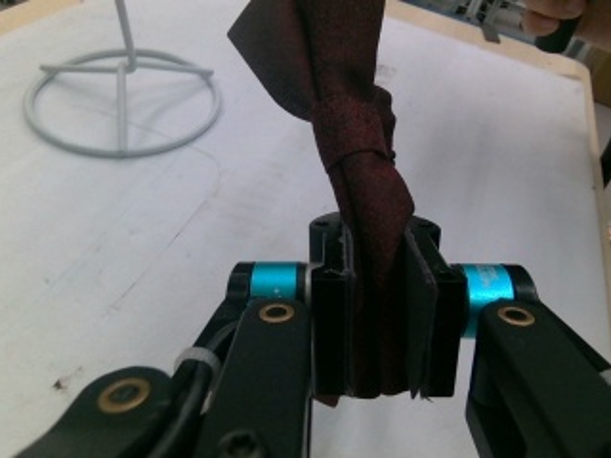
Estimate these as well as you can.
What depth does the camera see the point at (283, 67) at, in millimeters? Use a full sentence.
The distance between the lens and the point at (283, 67) is 94 millimeters.
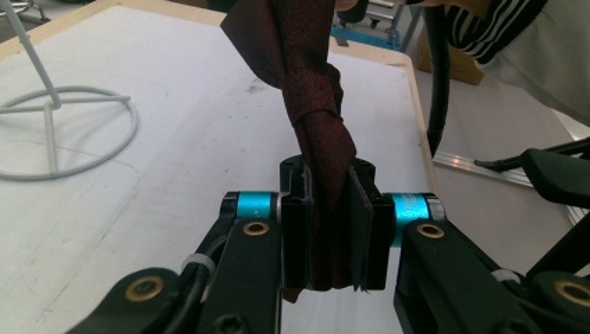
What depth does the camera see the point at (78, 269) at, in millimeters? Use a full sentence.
The distance between the lens and the point at (78, 269) is 206 millimeters.
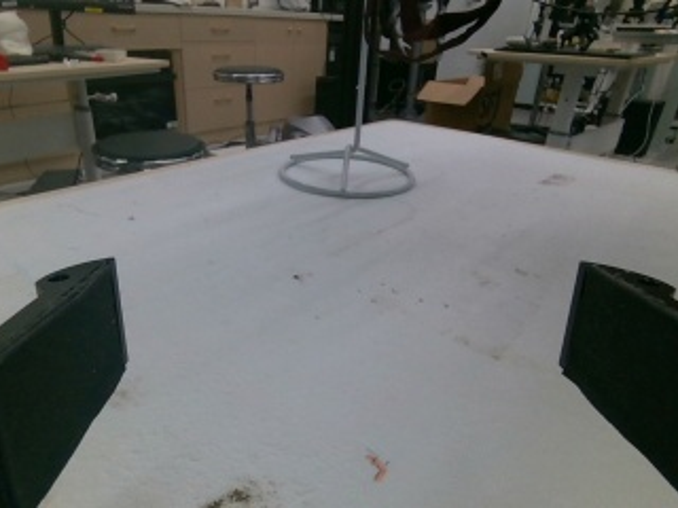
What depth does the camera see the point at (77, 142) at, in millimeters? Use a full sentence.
The distance between the lens and the point at (77, 142) is 1865 millimeters.
